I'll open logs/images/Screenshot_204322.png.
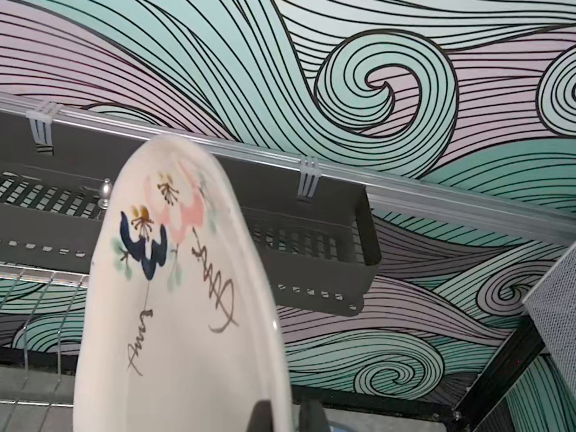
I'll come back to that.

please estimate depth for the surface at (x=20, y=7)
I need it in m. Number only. 0.381
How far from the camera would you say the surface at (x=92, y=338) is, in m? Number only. 0.193
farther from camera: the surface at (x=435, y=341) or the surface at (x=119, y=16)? surface at (x=435, y=341)
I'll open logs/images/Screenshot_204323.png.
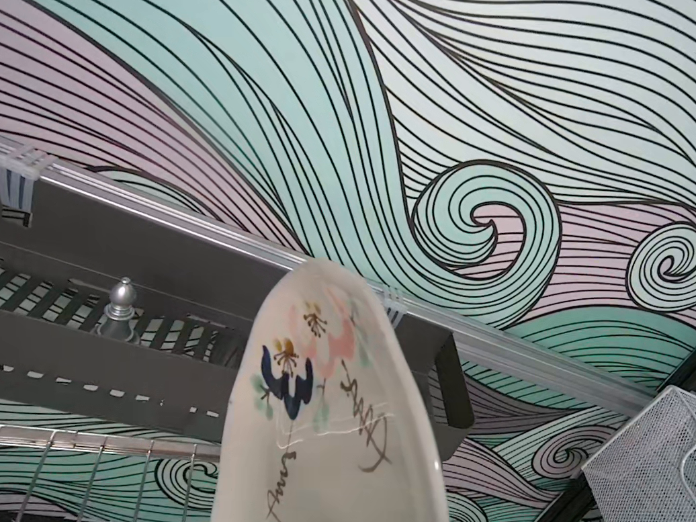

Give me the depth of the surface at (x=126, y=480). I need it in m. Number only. 0.563
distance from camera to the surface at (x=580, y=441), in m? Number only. 0.546
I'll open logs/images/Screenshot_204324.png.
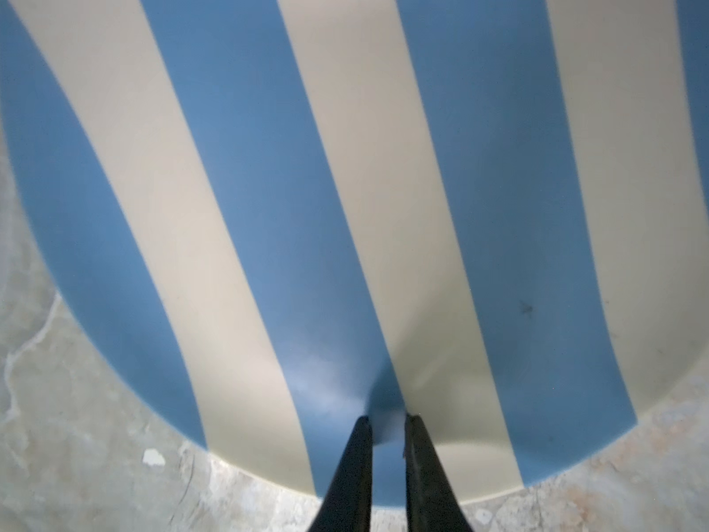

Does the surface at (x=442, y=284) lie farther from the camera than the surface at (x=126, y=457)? No.
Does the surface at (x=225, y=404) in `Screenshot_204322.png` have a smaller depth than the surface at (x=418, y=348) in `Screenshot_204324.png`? No.
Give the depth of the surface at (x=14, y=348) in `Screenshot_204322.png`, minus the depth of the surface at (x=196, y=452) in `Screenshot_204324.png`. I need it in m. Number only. 0.536
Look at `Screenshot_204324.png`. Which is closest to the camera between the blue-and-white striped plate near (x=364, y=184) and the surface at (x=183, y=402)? blue-and-white striped plate near (x=364, y=184)
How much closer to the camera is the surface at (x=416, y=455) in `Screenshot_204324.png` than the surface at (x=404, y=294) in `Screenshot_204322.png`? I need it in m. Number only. 0.538
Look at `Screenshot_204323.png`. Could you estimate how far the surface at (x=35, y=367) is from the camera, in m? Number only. 0.281
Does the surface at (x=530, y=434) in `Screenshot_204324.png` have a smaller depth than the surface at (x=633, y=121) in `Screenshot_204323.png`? Yes.
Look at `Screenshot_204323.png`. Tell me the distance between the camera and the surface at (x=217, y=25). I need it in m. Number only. 0.350
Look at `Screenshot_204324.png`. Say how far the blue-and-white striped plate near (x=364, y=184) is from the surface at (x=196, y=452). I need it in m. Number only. 0.110
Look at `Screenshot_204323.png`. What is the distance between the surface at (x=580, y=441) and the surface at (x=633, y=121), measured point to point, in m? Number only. 0.395
